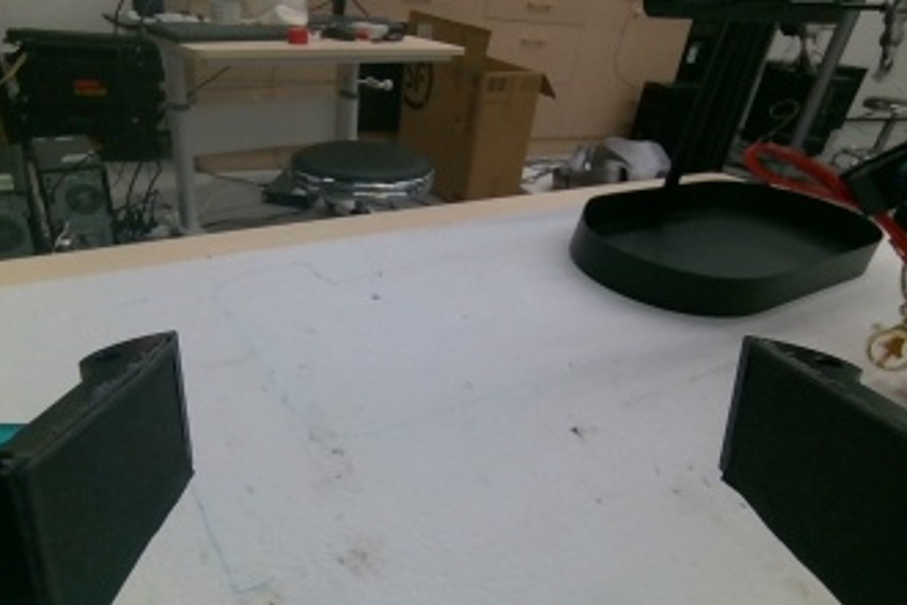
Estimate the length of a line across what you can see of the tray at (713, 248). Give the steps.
Physical size ≈ 24.2 cm
Opposite edges: (570, 248), (875, 248)
Size in pixels = 875 - 570 = 305 px
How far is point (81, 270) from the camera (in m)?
0.402
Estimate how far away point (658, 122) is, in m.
3.062
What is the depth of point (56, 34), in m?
2.130
